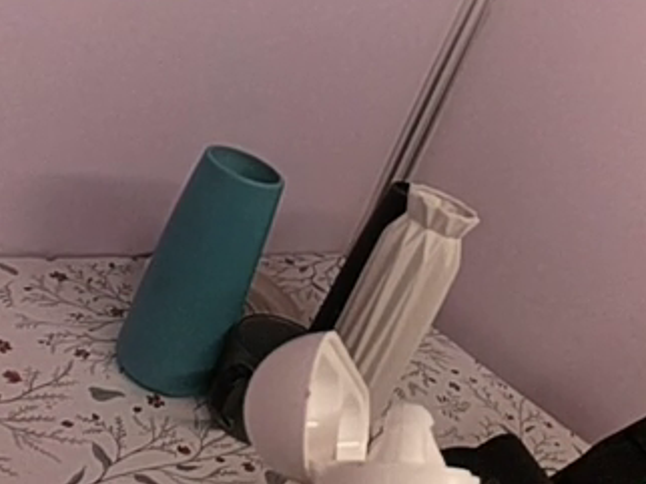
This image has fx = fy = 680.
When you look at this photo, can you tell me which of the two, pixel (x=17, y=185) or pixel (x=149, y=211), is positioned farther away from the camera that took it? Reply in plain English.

Comparing pixel (x=17, y=185) with pixel (x=149, y=211), the object at greater depth is pixel (x=149, y=211).

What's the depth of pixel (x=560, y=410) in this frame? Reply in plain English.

The distance between the lens and pixel (x=560, y=410) is 893 mm.

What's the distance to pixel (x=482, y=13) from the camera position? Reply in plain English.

The z-distance from the camera to pixel (x=482, y=13) is 964 mm.

